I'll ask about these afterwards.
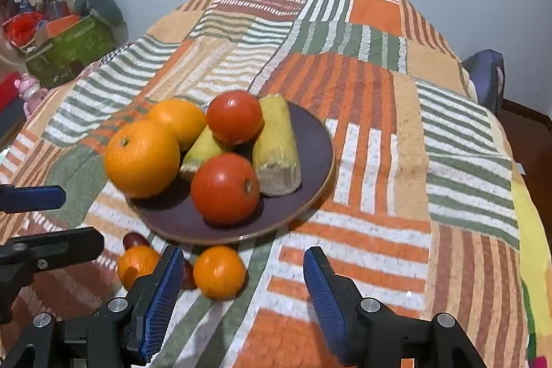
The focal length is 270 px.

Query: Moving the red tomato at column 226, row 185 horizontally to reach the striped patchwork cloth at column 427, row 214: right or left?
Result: right
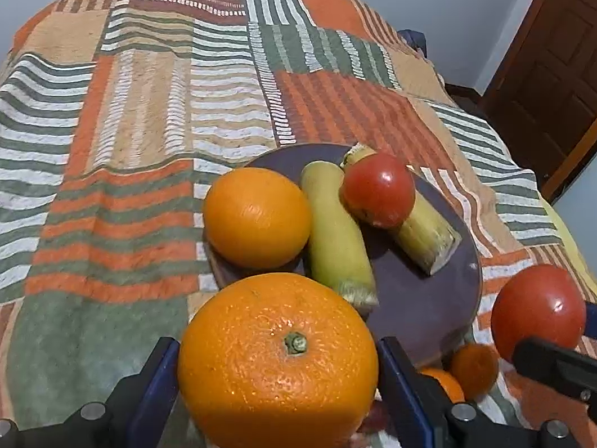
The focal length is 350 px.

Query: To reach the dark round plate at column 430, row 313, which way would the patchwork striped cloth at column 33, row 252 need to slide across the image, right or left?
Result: right
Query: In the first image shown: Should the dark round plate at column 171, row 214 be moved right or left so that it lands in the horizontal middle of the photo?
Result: right
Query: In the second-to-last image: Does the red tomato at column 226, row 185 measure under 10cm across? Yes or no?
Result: yes
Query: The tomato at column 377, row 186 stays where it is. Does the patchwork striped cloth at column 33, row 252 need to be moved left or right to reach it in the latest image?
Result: right
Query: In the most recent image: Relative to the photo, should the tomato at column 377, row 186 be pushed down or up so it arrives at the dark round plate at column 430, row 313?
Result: down
